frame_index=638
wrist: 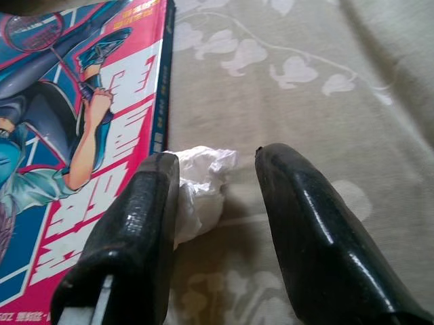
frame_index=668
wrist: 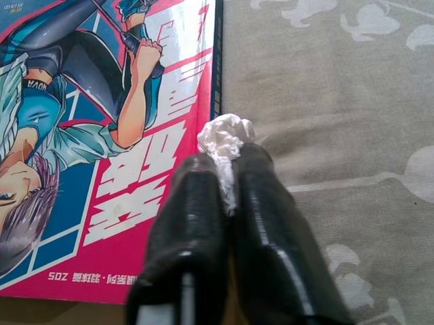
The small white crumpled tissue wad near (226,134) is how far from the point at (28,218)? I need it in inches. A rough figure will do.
4 inches
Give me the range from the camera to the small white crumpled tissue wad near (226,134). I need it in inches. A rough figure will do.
Its depth is about 5 inches.
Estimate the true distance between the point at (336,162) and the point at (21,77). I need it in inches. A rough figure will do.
Straight line: 7 inches.
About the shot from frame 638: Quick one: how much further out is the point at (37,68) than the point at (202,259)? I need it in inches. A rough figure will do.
Around 3 inches deeper.
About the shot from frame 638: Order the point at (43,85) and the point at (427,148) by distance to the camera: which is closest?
The point at (427,148) is nearer.
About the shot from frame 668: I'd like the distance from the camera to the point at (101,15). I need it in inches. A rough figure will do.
The depth is 6 inches.
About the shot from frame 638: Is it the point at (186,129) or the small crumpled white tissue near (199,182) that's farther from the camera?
The point at (186,129), I'd say.
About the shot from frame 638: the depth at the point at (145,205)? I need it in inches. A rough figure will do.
3 inches from the camera.
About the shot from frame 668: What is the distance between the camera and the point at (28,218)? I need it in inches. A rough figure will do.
Maybe 5 inches.
